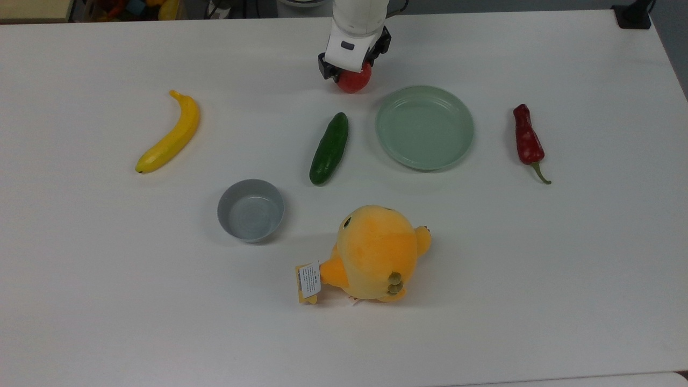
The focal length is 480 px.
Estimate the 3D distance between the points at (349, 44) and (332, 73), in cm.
16.5
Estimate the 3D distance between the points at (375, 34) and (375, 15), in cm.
5.7
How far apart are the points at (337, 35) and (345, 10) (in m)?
0.065
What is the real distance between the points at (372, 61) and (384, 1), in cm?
27.0
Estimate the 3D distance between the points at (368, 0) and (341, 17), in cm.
8.2
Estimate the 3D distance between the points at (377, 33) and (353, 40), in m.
0.040
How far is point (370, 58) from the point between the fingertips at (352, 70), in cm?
4.6
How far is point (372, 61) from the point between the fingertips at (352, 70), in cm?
4.9
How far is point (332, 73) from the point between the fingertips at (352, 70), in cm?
6.8
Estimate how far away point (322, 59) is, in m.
0.886
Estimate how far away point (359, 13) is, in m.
0.710
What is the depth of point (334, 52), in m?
0.781
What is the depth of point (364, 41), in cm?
77.7
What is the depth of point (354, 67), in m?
0.784
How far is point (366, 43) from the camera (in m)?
0.778
